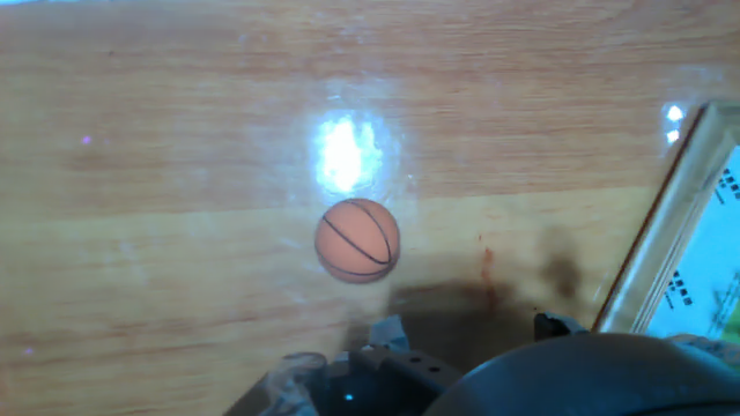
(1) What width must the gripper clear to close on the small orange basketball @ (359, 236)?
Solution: 6.4 centimeters
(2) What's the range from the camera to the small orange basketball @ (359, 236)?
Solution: 40.1 centimeters
